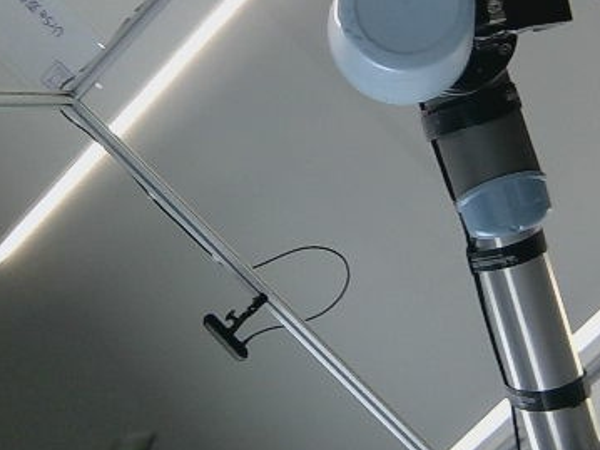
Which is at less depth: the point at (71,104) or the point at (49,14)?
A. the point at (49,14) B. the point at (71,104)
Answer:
B. the point at (71,104)
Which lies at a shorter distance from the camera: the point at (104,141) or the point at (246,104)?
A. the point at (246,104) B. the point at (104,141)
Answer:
B. the point at (104,141)
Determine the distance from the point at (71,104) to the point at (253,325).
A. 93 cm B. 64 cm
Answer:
B. 64 cm
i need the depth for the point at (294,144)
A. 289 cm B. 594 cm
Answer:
A. 289 cm
